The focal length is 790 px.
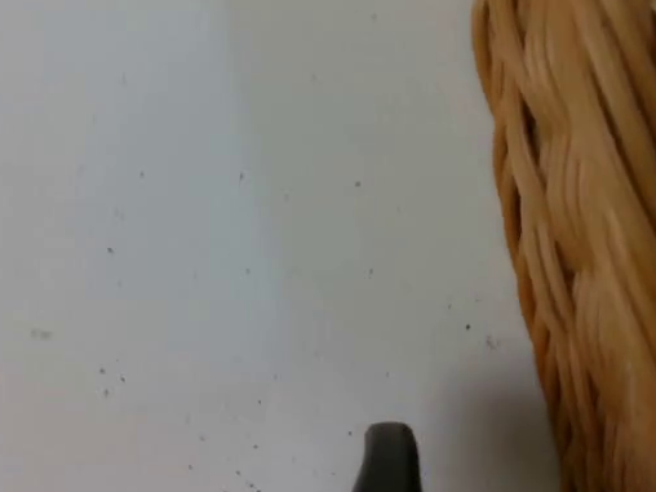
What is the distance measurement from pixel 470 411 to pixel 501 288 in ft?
0.084

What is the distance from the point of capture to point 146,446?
0.139 metres

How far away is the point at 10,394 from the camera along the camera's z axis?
0.432 ft

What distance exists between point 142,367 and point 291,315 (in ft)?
0.092

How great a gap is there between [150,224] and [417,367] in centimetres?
5.8

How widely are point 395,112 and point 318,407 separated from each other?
2.29 inches

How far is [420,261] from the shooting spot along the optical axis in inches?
6.10

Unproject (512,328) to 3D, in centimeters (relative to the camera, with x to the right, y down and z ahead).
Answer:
(3.8, 1.7, 16.2)

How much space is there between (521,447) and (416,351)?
31 millimetres

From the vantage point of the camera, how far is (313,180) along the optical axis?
148mm

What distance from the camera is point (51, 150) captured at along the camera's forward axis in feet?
0.435

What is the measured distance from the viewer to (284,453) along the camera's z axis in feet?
0.483

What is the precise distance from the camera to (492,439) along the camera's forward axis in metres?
0.161

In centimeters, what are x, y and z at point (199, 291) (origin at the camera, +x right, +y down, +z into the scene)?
(-2.3, 0.8, 14.1)

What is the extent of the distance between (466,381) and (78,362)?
7.5 centimetres

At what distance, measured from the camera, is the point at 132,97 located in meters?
0.137

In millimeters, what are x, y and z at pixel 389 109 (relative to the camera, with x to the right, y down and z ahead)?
(12, -26, 152)

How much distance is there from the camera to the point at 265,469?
14.6cm
